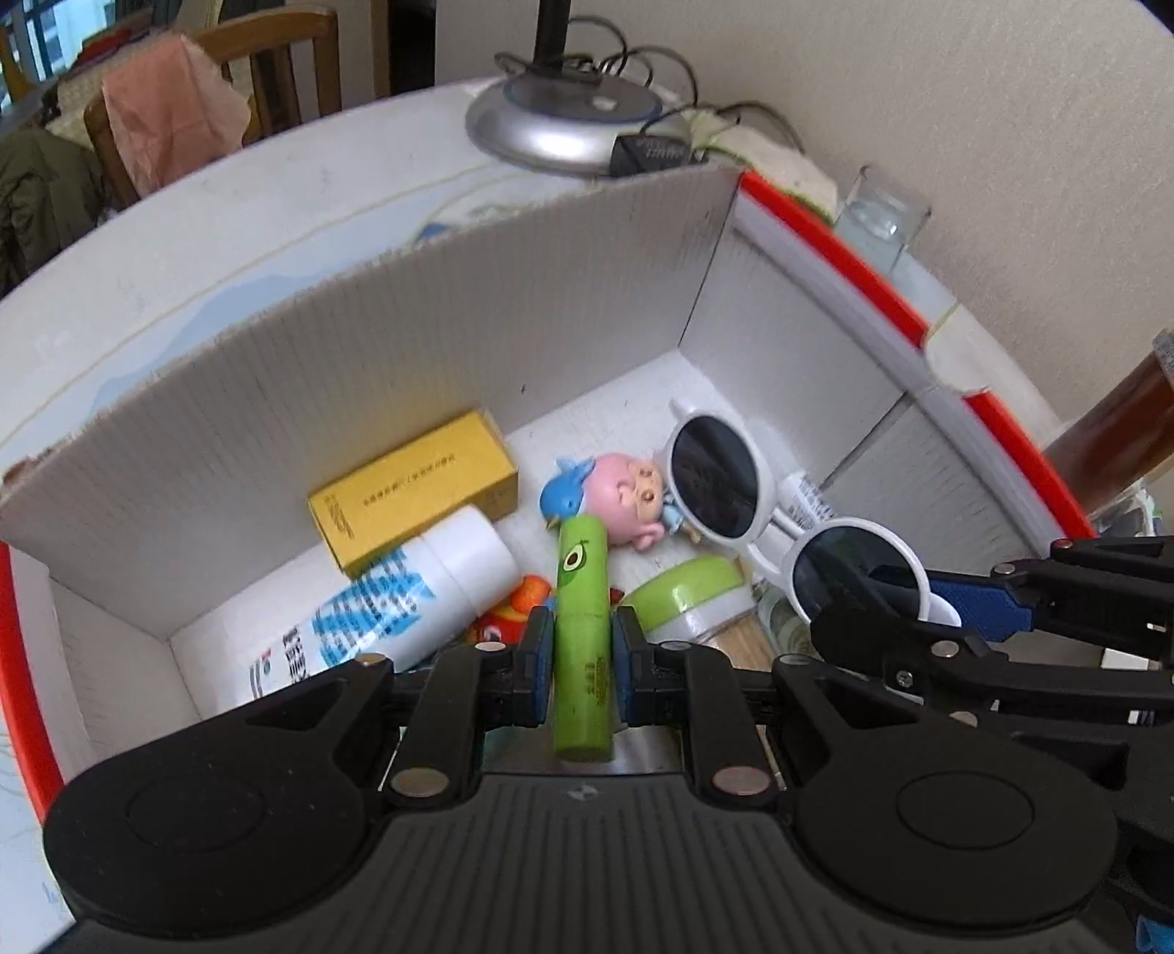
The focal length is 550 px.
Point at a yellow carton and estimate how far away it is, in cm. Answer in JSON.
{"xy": [397, 494], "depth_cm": 17.7}
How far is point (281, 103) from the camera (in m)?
1.19
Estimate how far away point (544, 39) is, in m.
0.33
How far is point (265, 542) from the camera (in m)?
0.17
